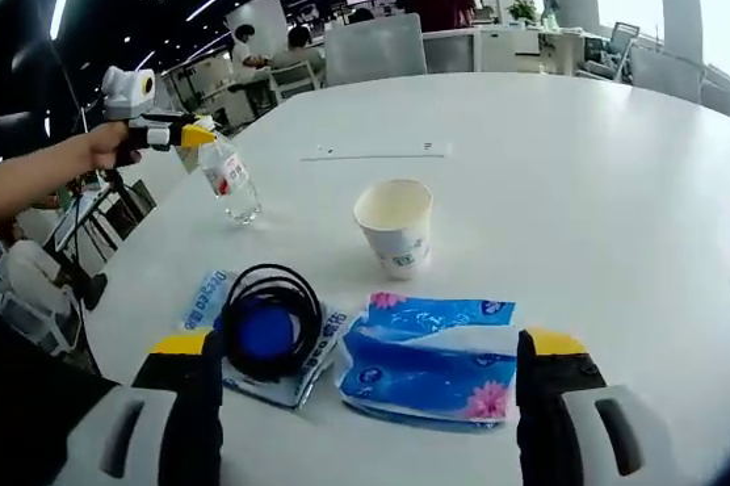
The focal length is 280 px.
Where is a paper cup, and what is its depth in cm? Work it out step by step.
Location: (393, 212)
Edges: (393, 180), (393, 276)
Span in pixels = 276 - 180 = 96 px
True span ~ 9.7 cm
Distance = focal length * true span / span in pixels = 280 * 9.7 / 96 = 28.3 cm
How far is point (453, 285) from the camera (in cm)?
26.3
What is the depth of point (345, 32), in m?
1.080
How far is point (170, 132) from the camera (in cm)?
29.2
